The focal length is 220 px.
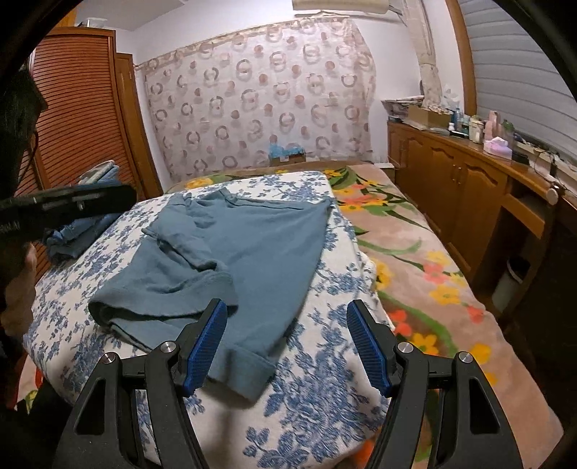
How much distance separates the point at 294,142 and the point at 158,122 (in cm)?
144.1

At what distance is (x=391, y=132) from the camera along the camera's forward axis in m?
1.767

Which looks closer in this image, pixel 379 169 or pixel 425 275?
pixel 425 275

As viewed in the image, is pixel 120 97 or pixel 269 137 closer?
pixel 120 97

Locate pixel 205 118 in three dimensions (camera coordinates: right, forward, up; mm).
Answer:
(-774, 1824, 1269)

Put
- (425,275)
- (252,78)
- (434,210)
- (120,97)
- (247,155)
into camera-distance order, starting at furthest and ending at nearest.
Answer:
(247,155) → (252,78) → (434,210) → (120,97) → (425,275)

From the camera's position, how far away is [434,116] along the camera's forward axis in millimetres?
1184

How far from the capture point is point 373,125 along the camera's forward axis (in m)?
1.835

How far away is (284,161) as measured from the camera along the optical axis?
5.987 feet

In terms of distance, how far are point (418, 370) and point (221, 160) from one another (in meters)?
2.319

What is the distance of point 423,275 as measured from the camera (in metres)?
0.548

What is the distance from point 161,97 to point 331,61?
1.679 metres

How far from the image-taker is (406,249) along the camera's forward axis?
645mm

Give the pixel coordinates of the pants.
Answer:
(231,260)

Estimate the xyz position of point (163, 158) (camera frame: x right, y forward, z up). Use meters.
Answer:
(-1.321, 2.057, 0.992)

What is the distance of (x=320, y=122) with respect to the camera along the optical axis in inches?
72.69

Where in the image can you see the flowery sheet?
(325, 390)

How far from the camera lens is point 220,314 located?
10.7 cm

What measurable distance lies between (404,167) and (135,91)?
8.911ft

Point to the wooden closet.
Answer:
(79,115)
